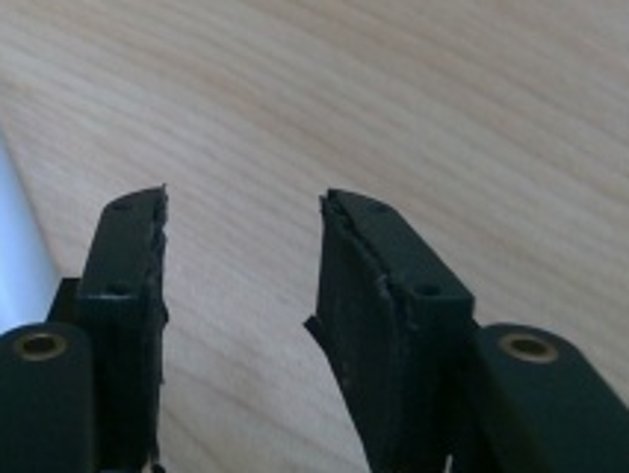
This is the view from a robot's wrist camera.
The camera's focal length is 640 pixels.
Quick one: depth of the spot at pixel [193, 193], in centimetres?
About 16.7 cm.
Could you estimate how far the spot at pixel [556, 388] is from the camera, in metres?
Estimated at 0.071 m.
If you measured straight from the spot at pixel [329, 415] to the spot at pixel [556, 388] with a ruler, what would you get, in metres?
Close to 0.093 m.
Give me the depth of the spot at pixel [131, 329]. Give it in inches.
Estimated at 2.9 in.
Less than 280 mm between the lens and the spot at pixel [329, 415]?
yep
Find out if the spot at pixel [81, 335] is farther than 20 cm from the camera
nope
